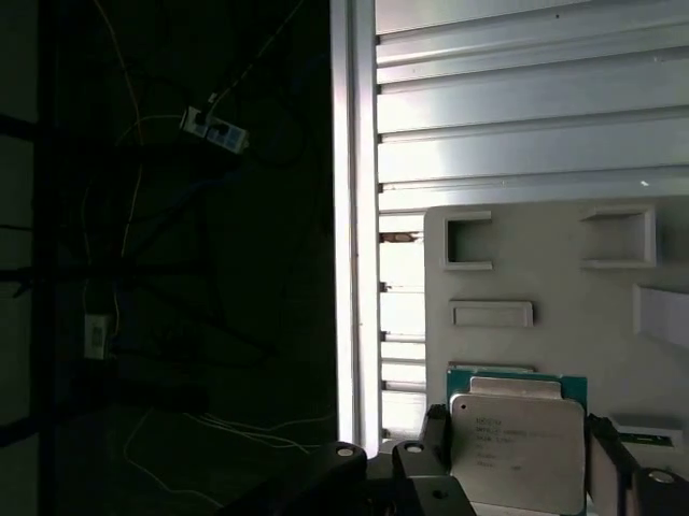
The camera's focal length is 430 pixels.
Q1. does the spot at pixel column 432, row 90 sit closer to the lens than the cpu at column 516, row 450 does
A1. nope

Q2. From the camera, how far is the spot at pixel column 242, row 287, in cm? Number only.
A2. 120.2

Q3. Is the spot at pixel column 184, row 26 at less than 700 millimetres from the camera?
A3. nope

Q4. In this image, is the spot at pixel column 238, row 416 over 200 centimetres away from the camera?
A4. nope

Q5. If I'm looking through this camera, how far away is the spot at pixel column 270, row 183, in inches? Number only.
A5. 46.3

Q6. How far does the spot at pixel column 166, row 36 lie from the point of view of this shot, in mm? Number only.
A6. 1263

